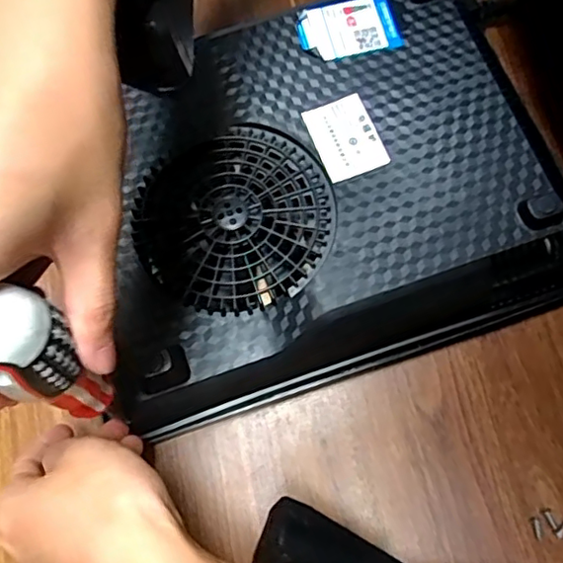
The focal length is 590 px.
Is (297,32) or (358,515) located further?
(297,32)

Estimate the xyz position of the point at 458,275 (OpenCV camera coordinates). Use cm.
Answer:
(10.7, -0.4, 35.6)

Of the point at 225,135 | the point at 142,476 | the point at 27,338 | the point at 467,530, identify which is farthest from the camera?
the point at 225,135

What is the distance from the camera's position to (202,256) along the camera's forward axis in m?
0.361

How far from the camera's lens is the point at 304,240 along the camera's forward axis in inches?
14.39

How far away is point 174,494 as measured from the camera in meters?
0.364

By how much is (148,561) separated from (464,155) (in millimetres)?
298

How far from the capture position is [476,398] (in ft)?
1.252

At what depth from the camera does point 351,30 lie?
0.410m

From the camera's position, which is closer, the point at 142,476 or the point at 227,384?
the point at 142,476

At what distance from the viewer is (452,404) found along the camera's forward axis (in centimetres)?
38.1

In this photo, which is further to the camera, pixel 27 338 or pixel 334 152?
pixel 334 152

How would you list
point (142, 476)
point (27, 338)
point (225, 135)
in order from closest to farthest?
point (27, 338) → point (142, 476) → point (225, 135)

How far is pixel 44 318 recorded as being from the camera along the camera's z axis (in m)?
0.198

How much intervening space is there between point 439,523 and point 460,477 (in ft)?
0.103

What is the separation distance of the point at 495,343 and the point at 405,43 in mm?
212

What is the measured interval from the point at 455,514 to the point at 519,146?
0.235 metres

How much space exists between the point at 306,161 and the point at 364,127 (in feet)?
0.146

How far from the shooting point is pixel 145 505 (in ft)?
0.764

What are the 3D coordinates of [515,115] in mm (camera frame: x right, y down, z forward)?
(153, -109, 388)

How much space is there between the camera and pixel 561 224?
35.9 cm

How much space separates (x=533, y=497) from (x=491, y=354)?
0.301 feet

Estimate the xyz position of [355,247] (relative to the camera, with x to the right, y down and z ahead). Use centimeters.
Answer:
(4.5, -2.1, 36.1)
